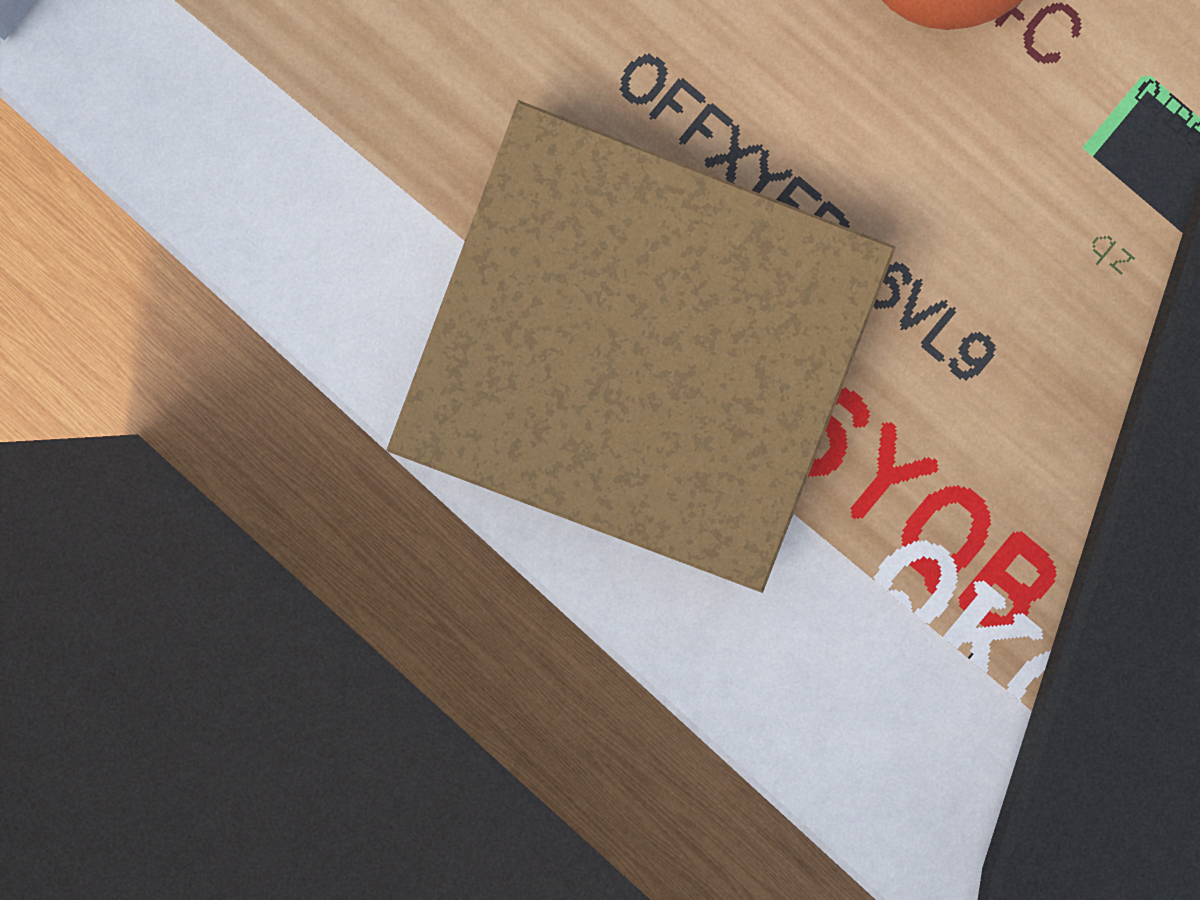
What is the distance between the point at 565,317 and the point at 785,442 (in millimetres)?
54

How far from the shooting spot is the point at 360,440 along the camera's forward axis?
112.1 centimetres

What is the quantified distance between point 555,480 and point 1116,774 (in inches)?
5.74

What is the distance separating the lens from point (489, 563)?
1127 mm

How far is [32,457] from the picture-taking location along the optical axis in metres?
0.871

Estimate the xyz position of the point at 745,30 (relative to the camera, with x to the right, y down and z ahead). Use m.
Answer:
(0.034, -0.097, 0.281)

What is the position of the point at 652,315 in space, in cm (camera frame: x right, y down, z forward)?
(1.1, -2.8, 25.8)

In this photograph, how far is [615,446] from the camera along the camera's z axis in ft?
0.849

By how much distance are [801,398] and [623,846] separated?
958 mm

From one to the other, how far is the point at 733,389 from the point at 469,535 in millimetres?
884

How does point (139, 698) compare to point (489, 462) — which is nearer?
point (489, 462)

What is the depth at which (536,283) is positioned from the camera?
10.13 inches

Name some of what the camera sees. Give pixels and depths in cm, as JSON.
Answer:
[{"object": "box", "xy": [640, 347], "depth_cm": 25.8}]

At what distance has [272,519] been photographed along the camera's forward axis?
1121mm

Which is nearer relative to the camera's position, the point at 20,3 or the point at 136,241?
the point at 20,3

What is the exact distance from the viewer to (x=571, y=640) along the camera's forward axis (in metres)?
1.131

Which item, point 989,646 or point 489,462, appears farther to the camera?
point 989,646

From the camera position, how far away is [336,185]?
28.2 centimetres
